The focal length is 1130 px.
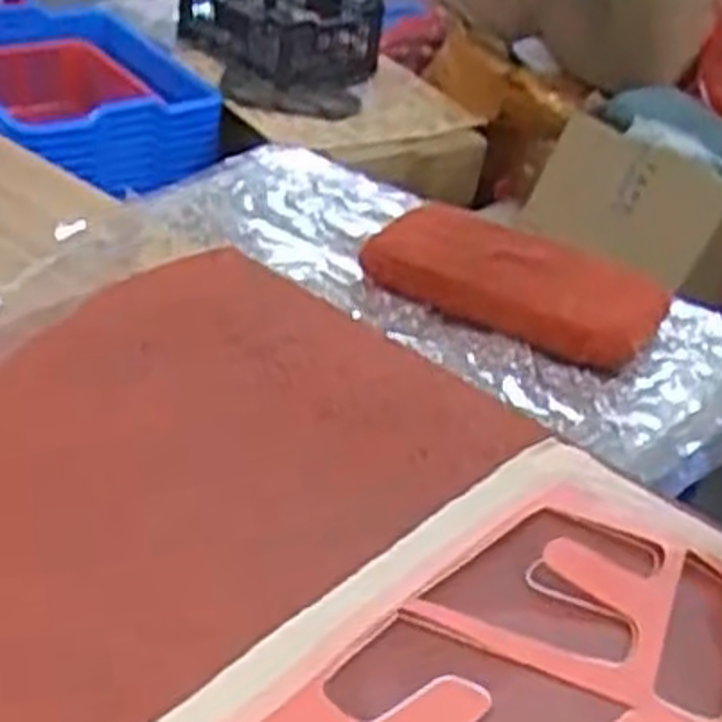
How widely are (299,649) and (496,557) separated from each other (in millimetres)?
125

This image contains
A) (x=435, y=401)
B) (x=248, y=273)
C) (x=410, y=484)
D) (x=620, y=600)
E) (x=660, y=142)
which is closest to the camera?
(x=620, y=600)

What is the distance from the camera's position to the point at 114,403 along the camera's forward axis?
594 millimetres

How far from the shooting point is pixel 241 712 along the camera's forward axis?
46.6 cm

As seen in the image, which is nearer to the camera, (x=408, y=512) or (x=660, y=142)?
(x=408, y=512)

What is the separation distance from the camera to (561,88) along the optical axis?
2.031 metres

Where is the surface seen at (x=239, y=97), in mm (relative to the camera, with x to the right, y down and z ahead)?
(-237, -504, 2225)

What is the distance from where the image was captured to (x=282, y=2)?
7.155ft

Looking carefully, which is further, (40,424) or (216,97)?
(216,97)

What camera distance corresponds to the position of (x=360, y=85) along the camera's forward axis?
224.0 centimetres

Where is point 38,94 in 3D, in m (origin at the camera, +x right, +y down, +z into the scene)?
(-0.707, -0.582, 2.483)

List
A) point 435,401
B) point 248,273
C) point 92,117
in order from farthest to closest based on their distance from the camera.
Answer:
1. point 92,117
2. point 248,273
3. point 435,401

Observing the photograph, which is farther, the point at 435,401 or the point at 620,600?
the point at 435,401

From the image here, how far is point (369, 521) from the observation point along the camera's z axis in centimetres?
57.8

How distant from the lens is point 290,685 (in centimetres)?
48.1

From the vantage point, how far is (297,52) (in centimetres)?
214.4

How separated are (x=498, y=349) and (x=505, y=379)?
0.040 metres

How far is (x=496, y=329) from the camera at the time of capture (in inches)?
39.54

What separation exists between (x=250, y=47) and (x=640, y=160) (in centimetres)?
78.9

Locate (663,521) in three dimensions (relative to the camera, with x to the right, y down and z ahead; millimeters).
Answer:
(158, 85, 602)

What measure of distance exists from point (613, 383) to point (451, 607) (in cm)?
46.7

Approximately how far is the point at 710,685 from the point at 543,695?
7.8 cm

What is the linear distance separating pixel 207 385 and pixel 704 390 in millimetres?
512
